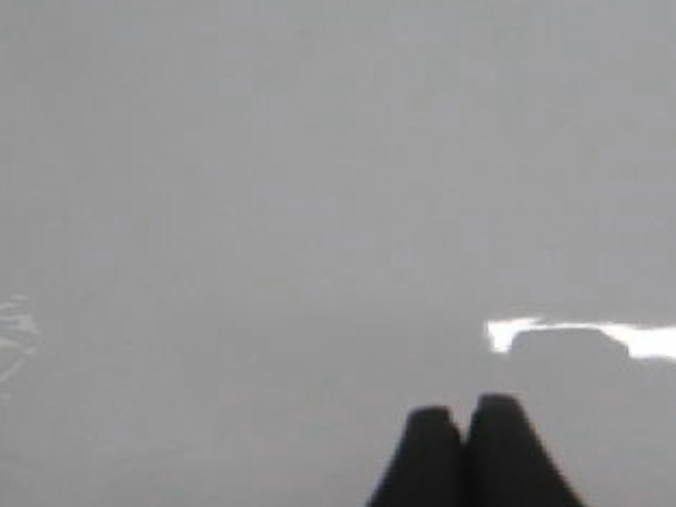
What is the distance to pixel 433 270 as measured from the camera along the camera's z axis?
37.5 centimetres

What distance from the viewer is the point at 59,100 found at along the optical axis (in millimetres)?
412

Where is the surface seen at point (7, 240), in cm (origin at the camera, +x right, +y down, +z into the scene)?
(-12.1, -0.5, 41.2)

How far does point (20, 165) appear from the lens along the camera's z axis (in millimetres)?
413

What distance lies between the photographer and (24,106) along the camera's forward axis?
41.5 centimetres

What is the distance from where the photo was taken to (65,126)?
411 millimetres

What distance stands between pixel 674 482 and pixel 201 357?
0.171m

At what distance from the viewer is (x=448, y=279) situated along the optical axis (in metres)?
0.374

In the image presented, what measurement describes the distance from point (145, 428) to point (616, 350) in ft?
0.557

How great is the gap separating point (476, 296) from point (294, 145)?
0.087m

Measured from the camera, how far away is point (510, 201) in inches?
14.57

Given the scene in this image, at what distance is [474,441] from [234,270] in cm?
29.3

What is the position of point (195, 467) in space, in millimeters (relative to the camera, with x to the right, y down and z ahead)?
(-49, 75, 390)

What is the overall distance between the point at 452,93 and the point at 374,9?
4.3 centimetres

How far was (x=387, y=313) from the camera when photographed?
0.378 metres

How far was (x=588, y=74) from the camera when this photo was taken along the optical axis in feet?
1.203

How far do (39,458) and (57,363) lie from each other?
0.111ft

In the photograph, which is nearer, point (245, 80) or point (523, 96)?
point (523, 96)

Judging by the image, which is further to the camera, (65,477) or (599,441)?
(65,477)

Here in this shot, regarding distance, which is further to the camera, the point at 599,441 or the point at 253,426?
the point at 253,426

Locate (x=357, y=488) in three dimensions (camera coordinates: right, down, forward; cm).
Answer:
(0.7, 8.2, 37.6)
